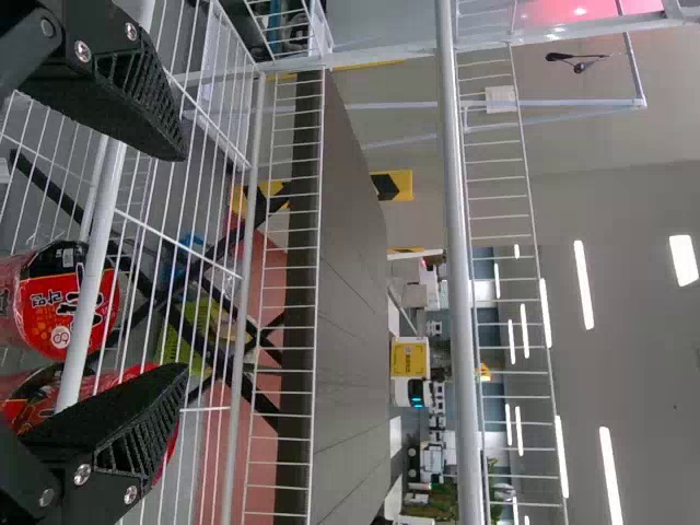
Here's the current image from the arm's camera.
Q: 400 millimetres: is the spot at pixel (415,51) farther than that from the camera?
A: Yes
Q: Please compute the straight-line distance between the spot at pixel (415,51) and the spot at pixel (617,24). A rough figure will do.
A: About 271 millimetres
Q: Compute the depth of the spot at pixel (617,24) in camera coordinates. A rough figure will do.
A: About 575 millimetres
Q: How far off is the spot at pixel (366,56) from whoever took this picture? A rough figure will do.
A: About 642 millimetres
